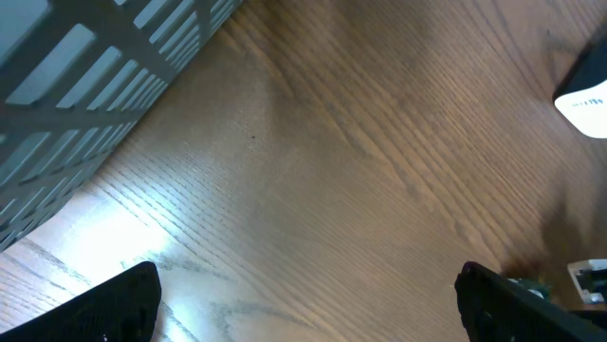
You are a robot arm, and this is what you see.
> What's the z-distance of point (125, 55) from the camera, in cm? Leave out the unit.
13.5
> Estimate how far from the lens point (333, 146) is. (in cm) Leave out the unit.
31.8
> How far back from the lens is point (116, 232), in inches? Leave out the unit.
11.0
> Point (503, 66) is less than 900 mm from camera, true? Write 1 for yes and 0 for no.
1
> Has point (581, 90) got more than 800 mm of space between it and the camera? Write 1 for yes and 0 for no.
0
